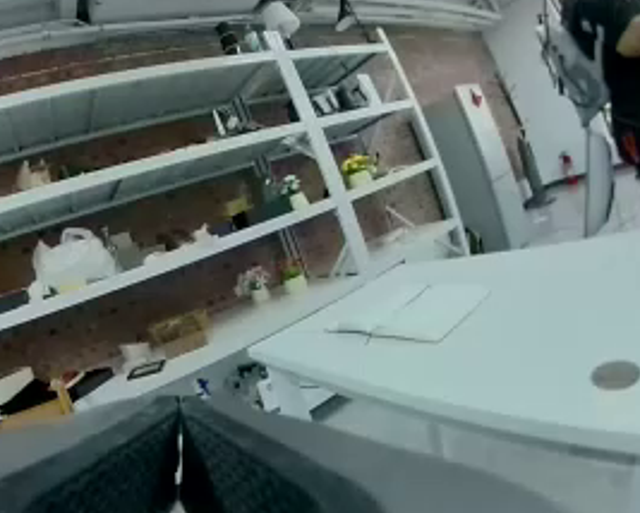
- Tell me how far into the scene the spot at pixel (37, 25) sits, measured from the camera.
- approx. 143 centimeters
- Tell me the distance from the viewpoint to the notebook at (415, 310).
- approx. 80 centimeters
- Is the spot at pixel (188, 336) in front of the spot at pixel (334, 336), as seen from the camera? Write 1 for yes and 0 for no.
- 0
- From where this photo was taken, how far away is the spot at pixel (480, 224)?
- approx. 332 centimeters
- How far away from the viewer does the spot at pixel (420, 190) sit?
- approx. 349 centimeters
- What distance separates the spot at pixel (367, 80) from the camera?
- approx. 237 centimeters
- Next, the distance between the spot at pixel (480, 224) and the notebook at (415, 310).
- approx. 282 centimeters
